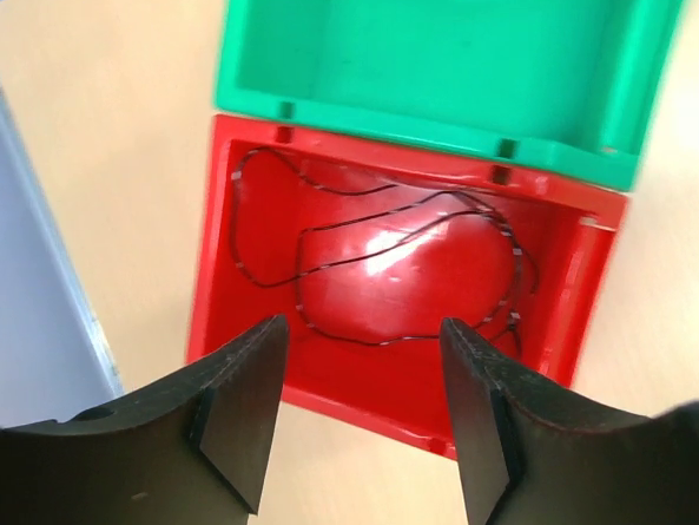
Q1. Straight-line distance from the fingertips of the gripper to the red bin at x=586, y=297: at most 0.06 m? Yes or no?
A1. No

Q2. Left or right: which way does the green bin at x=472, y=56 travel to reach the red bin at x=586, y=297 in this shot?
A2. right

